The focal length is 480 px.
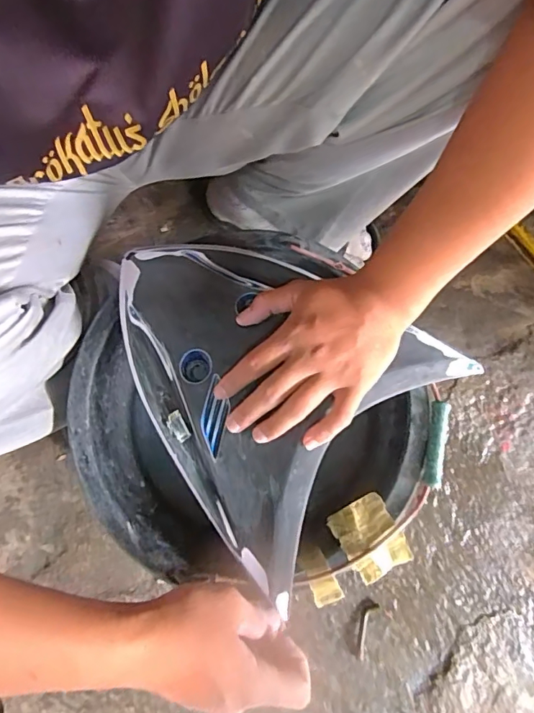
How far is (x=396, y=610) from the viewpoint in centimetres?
67.4

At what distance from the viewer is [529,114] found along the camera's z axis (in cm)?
26.6

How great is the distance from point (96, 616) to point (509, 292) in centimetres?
68.1

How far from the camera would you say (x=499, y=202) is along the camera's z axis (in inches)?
11.85

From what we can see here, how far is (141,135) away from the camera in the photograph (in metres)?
0.332

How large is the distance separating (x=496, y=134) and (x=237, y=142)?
0.231 meters

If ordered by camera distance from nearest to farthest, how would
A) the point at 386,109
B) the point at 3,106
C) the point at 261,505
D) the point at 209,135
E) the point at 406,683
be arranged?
the point at 3,106, the point at 386,109, the point at 261,505, the point at 209,135, the point at 406,683

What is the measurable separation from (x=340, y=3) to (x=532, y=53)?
13.3cm

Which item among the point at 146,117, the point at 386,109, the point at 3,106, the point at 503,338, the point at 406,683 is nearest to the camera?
the point at 3,106

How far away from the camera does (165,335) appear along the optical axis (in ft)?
1.403

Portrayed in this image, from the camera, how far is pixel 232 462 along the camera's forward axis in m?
0.405

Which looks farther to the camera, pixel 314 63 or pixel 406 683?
pixel 406 683

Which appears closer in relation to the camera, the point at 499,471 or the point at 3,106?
the point at 3,106

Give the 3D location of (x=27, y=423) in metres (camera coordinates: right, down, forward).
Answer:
(-0.209, 0.057, 0.412)

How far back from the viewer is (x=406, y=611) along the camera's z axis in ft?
2.212

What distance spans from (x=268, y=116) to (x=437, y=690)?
716mm

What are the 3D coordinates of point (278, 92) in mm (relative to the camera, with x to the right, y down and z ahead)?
(9, -211, 365)

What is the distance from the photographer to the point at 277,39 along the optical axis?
34.1 centimetres

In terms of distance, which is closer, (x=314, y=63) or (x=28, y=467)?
(x=314, y=63)

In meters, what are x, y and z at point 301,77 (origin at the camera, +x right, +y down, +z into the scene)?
(0.026, -0.213, 0.348)

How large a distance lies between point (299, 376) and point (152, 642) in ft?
0.661

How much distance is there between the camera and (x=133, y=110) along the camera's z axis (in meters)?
0.302

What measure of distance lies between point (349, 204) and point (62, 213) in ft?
0.948
